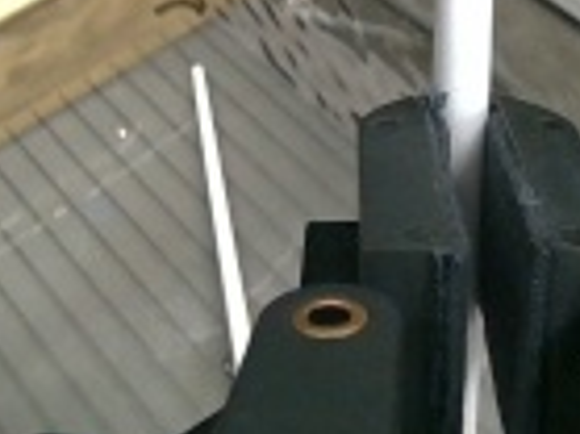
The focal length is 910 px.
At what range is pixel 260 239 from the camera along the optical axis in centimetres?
27.8

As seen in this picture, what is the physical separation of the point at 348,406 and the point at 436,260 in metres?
0.02

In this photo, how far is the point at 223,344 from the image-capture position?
0.26 meters

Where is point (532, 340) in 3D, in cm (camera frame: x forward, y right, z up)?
(7.8, 2.1, -1.1)

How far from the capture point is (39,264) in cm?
28.1

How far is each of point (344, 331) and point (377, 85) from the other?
0.633ft

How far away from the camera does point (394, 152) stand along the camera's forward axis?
93 mm

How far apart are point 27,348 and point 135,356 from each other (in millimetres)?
31

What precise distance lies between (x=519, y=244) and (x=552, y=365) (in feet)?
0.04

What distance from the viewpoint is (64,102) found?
0.31m

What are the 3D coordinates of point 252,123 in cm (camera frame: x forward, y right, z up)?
(30.2, -1.2, 3.1)

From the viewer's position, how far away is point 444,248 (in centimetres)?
7.7

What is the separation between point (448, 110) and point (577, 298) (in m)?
0.03

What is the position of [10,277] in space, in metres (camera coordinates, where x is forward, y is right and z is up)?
(0.280, -0.082, -0.017)

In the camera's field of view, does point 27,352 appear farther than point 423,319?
Yes

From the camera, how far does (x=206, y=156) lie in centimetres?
29.5

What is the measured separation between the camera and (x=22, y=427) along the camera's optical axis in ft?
0.84

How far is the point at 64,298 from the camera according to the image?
275 millimetres
